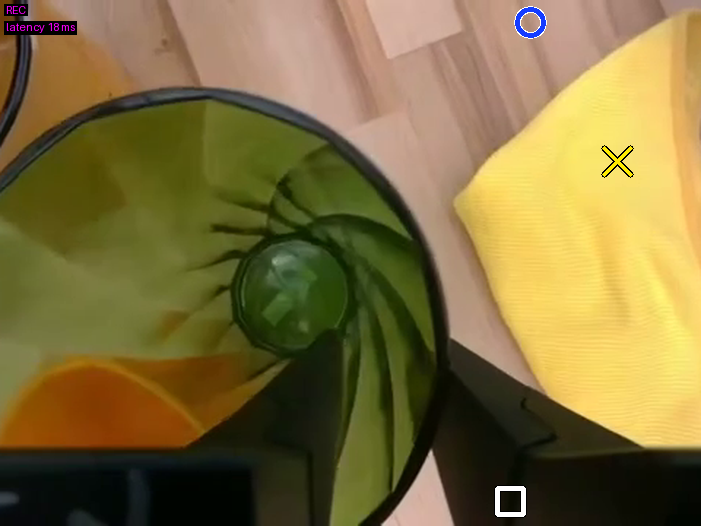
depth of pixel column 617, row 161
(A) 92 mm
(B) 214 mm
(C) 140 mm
B

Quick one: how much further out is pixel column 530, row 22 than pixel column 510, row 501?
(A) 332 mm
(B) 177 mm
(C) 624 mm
B

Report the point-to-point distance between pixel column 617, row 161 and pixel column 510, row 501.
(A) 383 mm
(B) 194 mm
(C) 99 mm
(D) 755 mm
B

